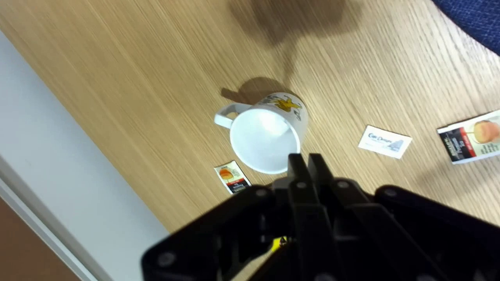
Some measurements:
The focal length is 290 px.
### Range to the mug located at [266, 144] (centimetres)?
Around 41.1 cm.

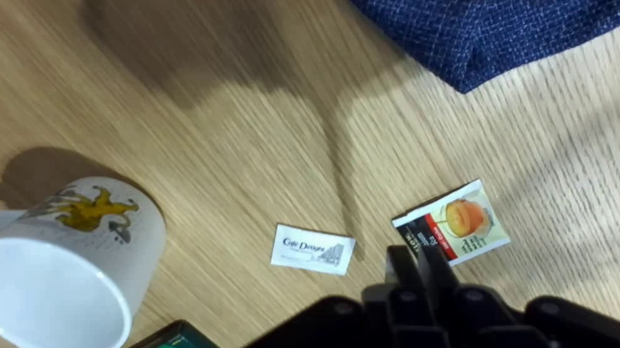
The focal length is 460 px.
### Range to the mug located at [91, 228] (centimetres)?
Around 26.0 cm.

